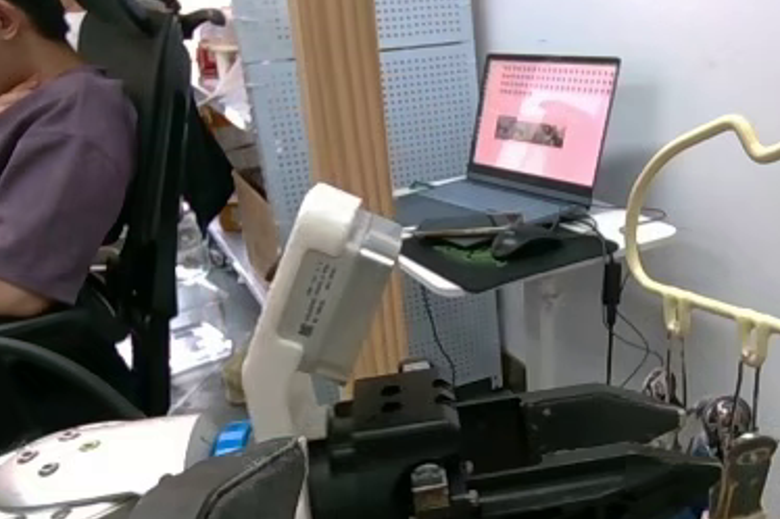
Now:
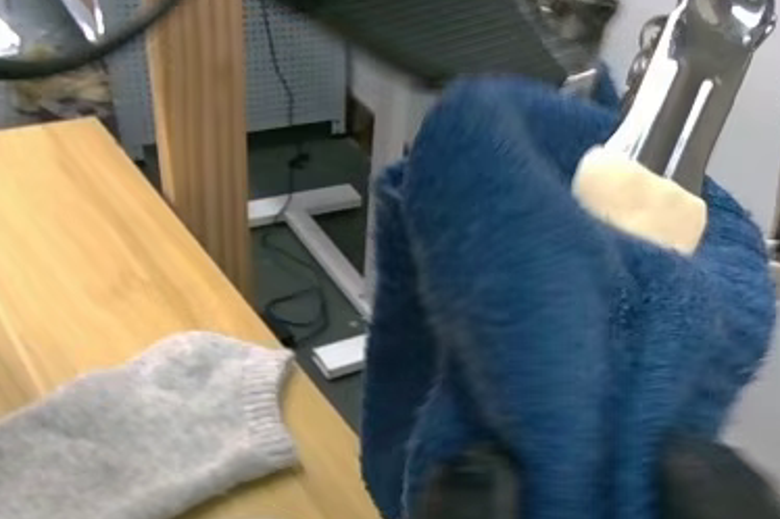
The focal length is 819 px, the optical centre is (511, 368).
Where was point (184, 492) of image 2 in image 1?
out of view
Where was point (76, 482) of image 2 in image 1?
out of view
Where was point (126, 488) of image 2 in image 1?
out of view
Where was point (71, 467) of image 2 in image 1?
out of view
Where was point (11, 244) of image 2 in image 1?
out of view
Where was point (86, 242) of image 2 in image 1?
out of view
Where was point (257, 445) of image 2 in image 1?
out of view
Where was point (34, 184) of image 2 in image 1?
hidden
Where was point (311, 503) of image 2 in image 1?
out of view
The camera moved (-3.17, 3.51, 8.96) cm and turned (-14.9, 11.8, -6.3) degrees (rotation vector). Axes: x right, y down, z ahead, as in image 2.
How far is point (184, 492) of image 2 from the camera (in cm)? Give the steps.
In image 1: out of view, so can't triangulate
Depth by eye ≈ 32.6 cm
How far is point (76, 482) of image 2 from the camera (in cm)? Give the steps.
In image 1: out of view, so can't triangulate
Depth by eye ≈ 31.7 cm
